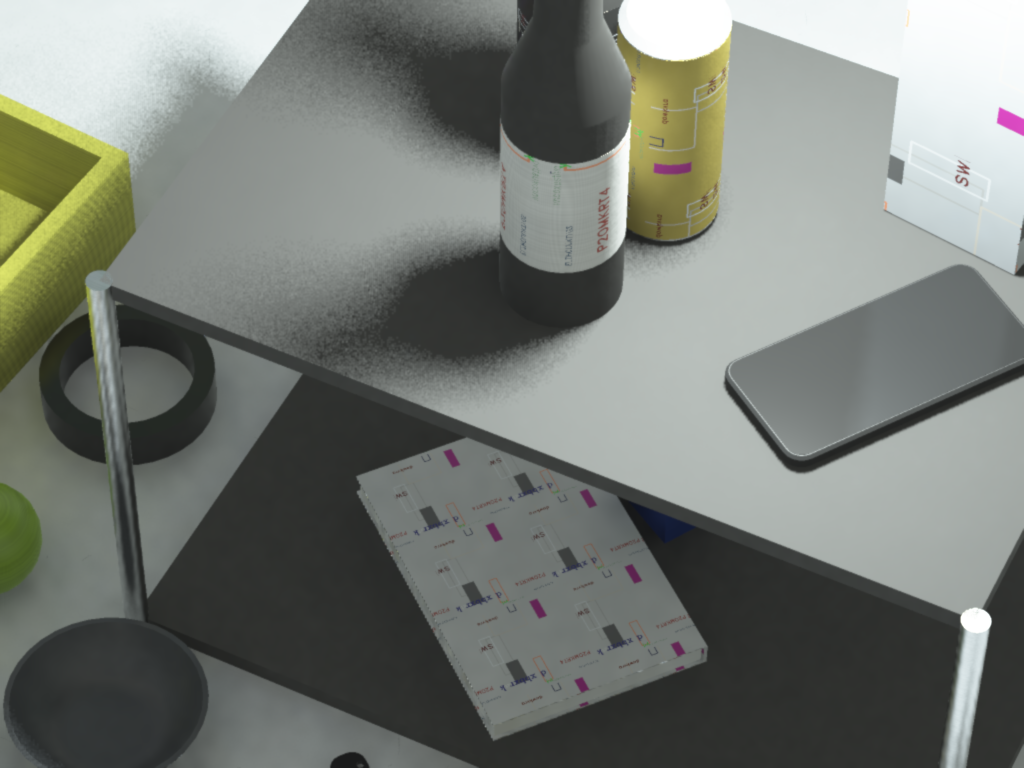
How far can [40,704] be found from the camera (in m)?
2.063

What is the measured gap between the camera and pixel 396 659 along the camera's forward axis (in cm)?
208.4

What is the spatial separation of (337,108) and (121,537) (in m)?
0.258

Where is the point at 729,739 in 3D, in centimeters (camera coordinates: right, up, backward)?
(11.4, -18.7, -205.2)

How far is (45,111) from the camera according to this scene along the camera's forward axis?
2.355 m

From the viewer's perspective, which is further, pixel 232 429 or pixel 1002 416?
pixel 232 429

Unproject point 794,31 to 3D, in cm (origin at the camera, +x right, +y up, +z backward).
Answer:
(17.4, 21.7, -240.4)

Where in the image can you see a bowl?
[106,697]

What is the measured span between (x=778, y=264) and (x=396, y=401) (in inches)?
7.99

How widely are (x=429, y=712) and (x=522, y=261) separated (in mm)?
318

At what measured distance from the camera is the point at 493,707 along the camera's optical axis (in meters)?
2.047

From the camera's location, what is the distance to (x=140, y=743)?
205.6cm

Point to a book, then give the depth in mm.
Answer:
(528,582), 2099 mm

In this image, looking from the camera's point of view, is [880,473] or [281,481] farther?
[281,481]

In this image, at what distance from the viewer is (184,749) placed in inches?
79.66

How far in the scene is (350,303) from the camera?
1.885m

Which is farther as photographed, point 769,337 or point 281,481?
point 281,481

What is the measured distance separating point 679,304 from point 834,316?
2.96 inches

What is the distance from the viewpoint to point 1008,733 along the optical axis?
6.746 feet
